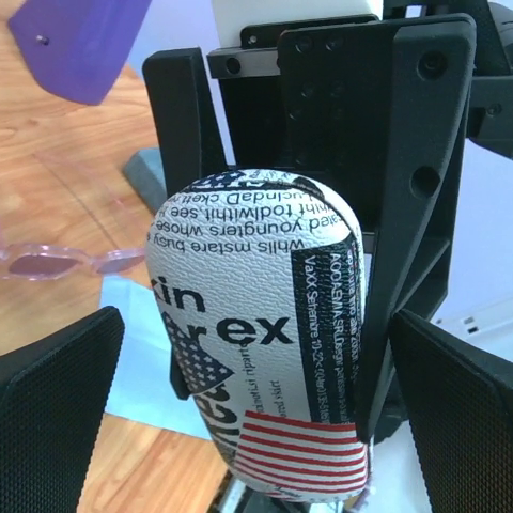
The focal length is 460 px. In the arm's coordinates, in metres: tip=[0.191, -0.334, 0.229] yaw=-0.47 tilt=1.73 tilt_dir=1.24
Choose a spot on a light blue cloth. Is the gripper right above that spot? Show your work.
Light blue cloth: pixel (144, 401)
Going straight down, the gripper lands: left of the image
Gap right in the image ≈ 0.079 m
Gap up in the image ≈ 0.118 m
Image right, in the arm's axes = (cos(yaw), sin(yaw)) = (cos(-0.47), sin(-0.47)) = (0.892, -0.453)
Image up, in the arm's axes = (-sin(yaw), cos(yaw)) = (0.453, 0.892)
Move = gap right × image right + gap up × image up = 0.079 × (0.892, -0.453) + 0.118 × (0.453, 0.892) = (0.124, 0.069) m
Target = tip + move = (0.191, -0.334) + (0.124, 0.069) = (0.315, -0.265) m
Distance to move = √(0.124² + 0.069²) = 0.142 m
Lined up (within 0.02 m)? 0.142 ≥ 0.02, so no
